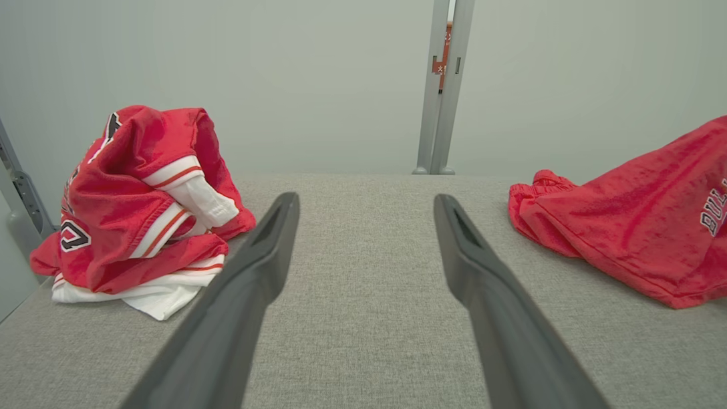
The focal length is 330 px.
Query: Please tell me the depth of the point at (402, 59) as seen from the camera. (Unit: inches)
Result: 26.9 inches
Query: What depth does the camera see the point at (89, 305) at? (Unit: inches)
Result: 10.5 inches
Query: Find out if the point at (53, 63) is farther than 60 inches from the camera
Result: nope
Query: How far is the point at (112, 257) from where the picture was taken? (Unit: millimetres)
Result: 236 millimetres
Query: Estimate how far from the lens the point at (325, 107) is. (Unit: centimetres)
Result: 72.4 centimetres
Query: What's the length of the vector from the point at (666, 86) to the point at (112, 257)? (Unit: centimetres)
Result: 107.5 centimetres
